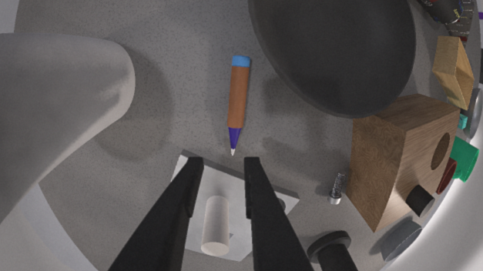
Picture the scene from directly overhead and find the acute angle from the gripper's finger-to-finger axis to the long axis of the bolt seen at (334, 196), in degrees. 88
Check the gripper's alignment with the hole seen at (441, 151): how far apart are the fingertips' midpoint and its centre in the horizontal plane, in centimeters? 24.4
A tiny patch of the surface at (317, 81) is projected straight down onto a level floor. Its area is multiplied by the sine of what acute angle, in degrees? 50
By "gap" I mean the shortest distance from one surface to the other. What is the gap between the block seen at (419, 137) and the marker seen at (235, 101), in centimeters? 12.1
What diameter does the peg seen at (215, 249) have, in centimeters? 2.5
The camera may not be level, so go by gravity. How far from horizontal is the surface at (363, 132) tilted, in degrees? 90
